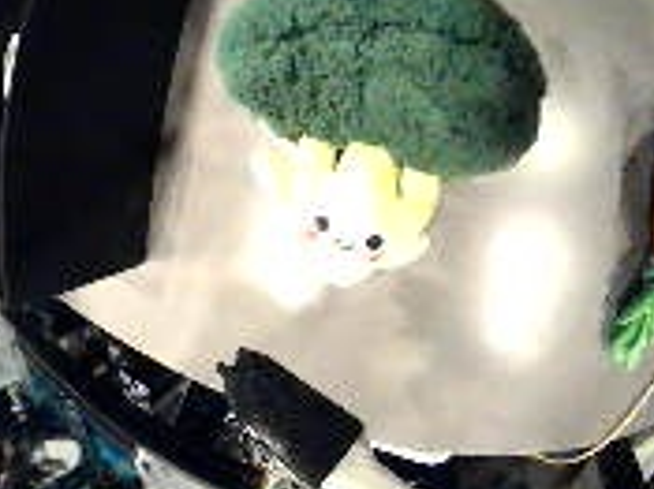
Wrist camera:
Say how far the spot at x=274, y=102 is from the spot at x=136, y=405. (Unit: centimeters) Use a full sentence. The estimated distance from the spot at x=136, y=405 to the spot at x=274, y=102 is 41.2cm.
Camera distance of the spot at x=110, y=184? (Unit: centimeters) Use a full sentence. From where the picture was taken, the spot at x=110, y=184 is about 17.3cm away.
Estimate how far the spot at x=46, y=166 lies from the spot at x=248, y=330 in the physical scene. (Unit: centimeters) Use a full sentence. The actual distance between the spot at x=248, y=330 and the spot at x=46, y=166 is close to 19.9cm.
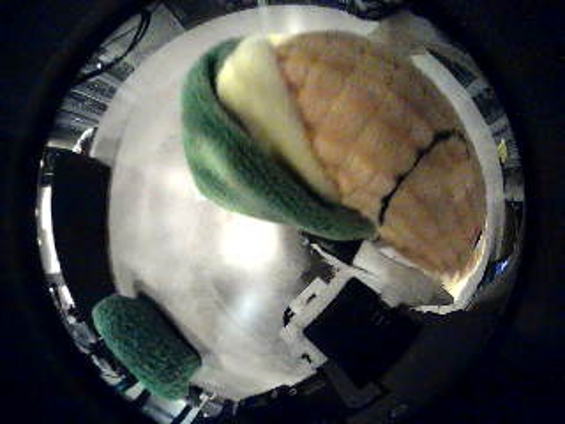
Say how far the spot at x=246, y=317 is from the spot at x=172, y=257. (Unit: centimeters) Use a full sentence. The estimated distance from the spot at x=172, y=257 to the spot at x=246, y=317 is 7.7cm.
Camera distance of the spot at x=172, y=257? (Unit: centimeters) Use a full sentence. From where the picture was taken, the spot at x=172, y=257 is about 8.7cm away.
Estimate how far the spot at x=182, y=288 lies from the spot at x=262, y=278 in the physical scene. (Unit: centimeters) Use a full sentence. The actual distance between the spot at x=262, y=278 and the spot at x=182, y=288 is close to 7.6cm.
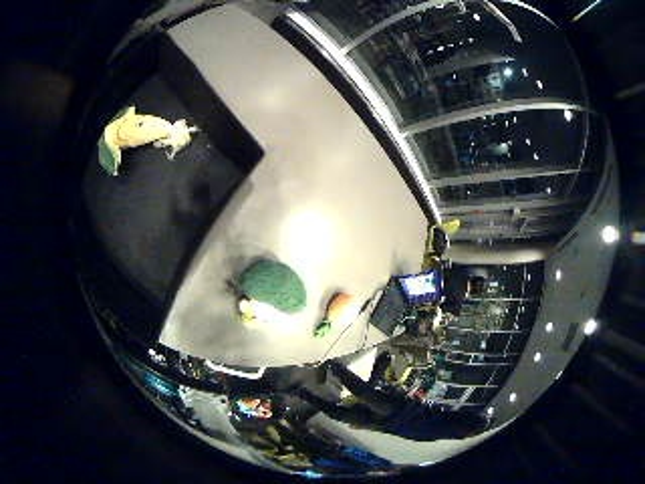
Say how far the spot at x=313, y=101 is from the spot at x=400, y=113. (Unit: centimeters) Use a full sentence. The estimated distance from the spot at x=400, y=113 to the spot at x=313, y=101 is 190.6cm.
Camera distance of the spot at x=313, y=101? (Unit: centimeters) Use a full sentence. From where the picture was taken, the spot at x=313, y=101 is about 44.0cm away.
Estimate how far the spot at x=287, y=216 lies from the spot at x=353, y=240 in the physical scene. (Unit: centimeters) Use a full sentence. The actual distance between the spot at x=353, y=240 and the spot at x=287, y=216 is close to 26.3cm.
